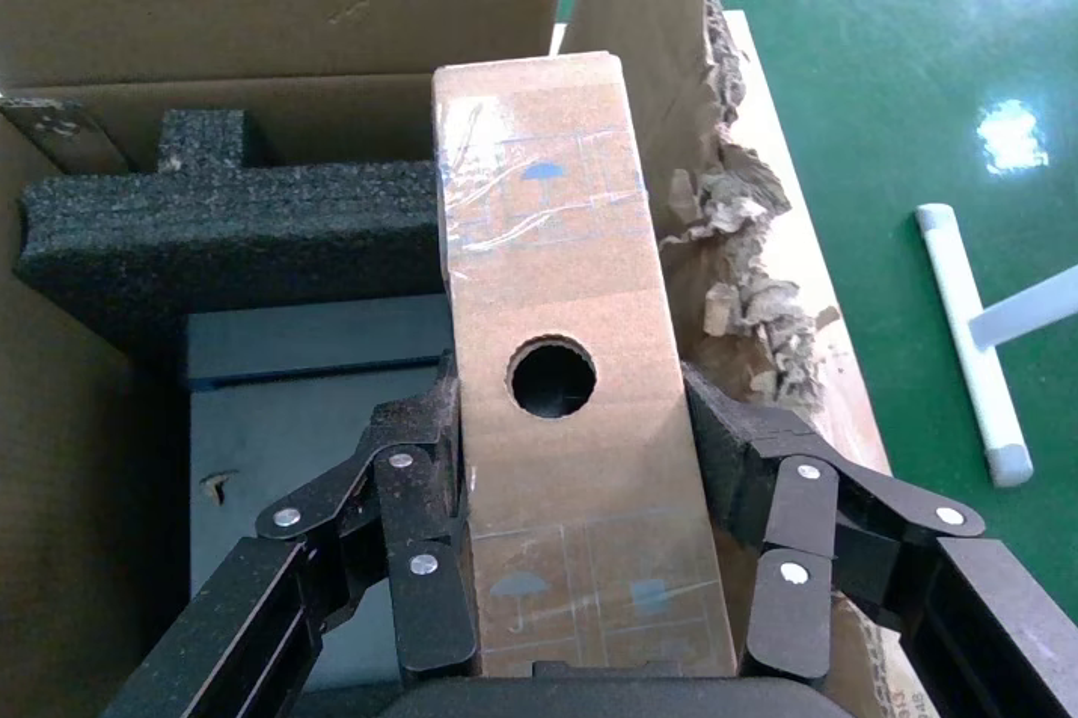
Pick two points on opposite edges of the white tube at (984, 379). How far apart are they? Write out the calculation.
Physical size ≈ 52.9 cm
Opposite edges: (935, 205), (1015, 484)
Size in the image = √((1015 − 935)² + (484 − 205)²) = 290 px
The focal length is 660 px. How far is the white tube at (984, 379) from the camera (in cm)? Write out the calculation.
Distance from the camera = focal length × physical size / size in the image = 660 × 52.9 / 290 = 120.4 cm
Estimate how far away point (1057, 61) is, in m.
1.416
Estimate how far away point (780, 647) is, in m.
0.077
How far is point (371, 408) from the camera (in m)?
0.407
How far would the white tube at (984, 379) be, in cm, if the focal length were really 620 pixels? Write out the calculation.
Distance from the camera = focal length × physical size / size in the image = 620 × 52.9 / 290 = 113.1 cm
